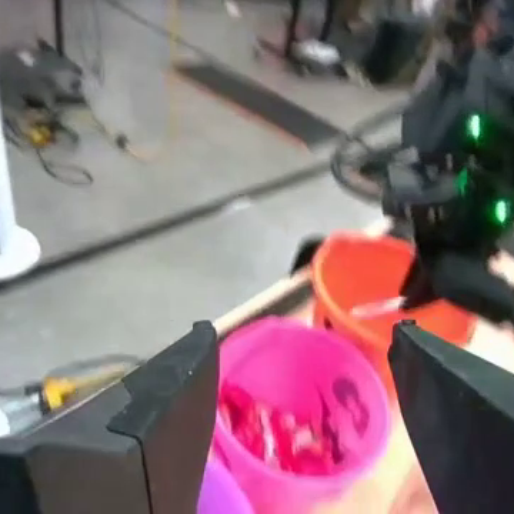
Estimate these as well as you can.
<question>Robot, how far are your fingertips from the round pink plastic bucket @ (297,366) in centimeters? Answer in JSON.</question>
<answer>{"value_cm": 33.5}</answer>
